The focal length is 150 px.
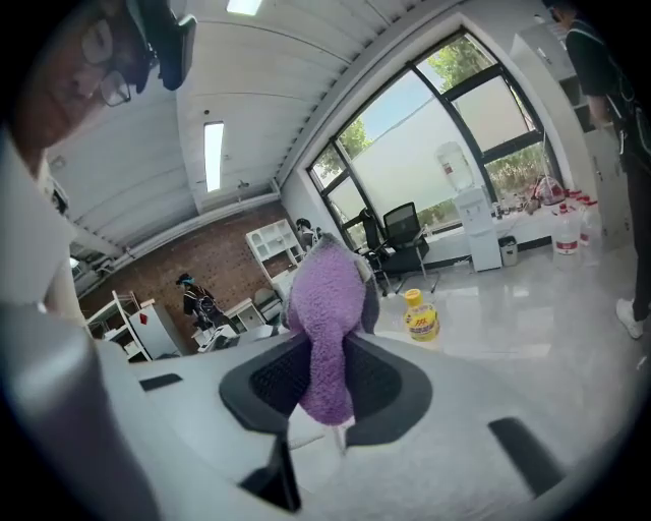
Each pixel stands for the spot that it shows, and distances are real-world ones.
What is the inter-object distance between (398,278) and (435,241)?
78.2 centimetres

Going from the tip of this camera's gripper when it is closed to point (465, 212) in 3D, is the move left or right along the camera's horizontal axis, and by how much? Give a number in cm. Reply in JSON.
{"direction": "right", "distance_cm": 135.3}

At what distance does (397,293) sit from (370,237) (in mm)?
862

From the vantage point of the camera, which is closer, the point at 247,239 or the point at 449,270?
the point at 449,270

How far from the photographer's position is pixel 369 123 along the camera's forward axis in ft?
6.217

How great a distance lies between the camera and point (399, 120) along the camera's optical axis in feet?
5.246

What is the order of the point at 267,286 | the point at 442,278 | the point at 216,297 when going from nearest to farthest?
the point at 442,278 → the point at 216,297 → the point at 267,286

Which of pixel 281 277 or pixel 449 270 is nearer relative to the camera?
pixel 449 270

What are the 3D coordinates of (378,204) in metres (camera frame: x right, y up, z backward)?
(0.886, 0.903, -2.477)

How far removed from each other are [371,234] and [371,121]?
1785mm

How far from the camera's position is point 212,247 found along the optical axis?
2821 mm

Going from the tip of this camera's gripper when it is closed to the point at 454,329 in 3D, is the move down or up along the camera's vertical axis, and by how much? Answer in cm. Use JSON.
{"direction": "down", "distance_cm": 52.7}

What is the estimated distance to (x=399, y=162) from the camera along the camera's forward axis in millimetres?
1928

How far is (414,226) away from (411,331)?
5.577ft

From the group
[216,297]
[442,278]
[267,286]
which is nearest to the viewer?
[442,278]

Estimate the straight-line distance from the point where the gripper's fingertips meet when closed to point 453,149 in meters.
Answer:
1.817

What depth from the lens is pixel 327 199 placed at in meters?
3.196

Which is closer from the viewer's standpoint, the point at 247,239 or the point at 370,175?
the point at 370,175

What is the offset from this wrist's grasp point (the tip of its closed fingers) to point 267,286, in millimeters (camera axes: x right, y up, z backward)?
(-1365, -627, -3216)

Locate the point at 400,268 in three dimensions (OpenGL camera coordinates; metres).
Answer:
(0.799, -0.126, -1.579)

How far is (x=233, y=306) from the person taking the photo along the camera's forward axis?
2854 mm

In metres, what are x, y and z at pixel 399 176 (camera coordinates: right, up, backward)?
(1.087, 1.210, -2.036)

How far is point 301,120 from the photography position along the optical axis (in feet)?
6.505

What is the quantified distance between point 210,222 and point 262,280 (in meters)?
1.738

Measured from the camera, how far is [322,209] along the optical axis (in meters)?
3.168

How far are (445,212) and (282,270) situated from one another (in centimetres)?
338.7

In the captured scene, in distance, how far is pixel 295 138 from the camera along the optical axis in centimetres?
238.9
